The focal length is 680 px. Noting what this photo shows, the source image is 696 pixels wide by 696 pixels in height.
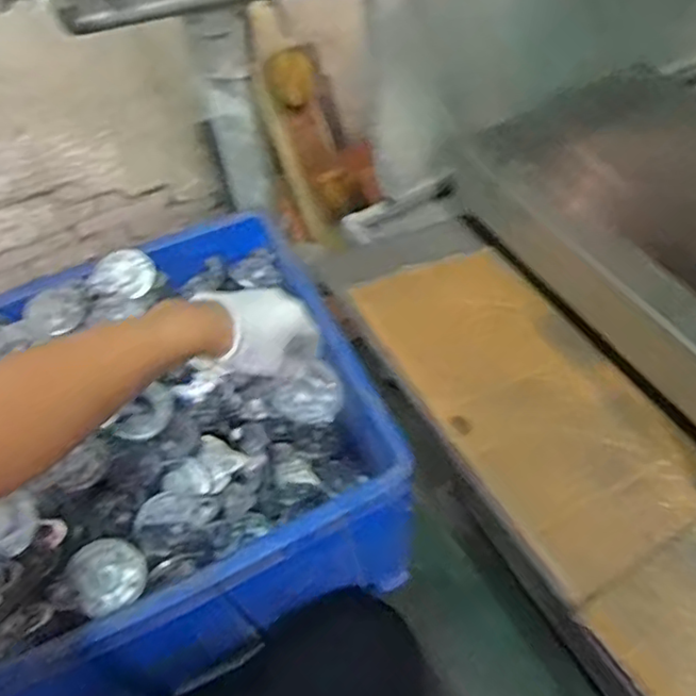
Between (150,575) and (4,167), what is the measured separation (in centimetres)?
116.0

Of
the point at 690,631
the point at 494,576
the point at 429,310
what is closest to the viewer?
the point at 690,631

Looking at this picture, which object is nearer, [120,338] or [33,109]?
[120,338]

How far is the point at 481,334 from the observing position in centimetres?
63.8

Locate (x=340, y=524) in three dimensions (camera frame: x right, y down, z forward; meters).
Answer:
(-0.007, 0.157, 0.600)

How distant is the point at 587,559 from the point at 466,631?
32.05 inches

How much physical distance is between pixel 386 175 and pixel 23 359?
0.435 m

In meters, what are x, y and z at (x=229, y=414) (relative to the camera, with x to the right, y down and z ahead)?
(-0.139, 0.078, 0.792)

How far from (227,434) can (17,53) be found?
3.137 feet

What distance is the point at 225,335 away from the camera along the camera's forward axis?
54.2 centimetres

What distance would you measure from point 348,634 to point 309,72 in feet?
3.837

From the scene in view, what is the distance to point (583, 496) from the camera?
21.00 inches

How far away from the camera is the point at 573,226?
0.674m

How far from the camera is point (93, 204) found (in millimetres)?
1614

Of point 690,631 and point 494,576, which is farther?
point 494,576

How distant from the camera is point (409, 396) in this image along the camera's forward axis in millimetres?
592

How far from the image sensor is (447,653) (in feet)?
4.008

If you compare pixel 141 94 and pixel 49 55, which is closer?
pixel 49 55

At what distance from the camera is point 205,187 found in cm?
169.9

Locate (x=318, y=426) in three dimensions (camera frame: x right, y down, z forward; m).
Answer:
(-0.037, 0.099, 0.855)

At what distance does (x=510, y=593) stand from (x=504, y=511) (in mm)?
776

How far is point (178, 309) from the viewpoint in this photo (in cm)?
53.3

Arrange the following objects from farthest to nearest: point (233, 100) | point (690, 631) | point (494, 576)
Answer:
point (494, 576) > point (233, 100) > point (690, 631)
